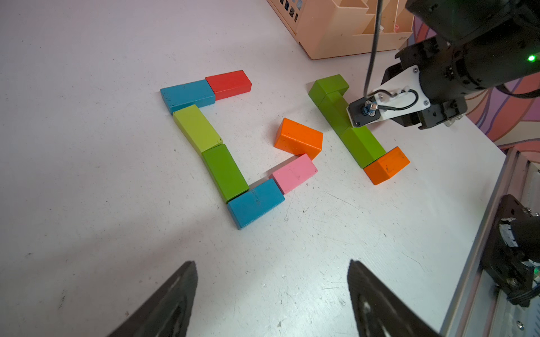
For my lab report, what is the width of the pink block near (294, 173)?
2.9 centimetres
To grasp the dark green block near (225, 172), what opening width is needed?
2.9 centimetres
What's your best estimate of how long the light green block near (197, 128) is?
5.9 centimetres
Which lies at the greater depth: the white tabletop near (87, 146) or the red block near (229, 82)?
the red block
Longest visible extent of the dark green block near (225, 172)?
6.1 centimetres
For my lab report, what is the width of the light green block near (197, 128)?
3.1 centimetres
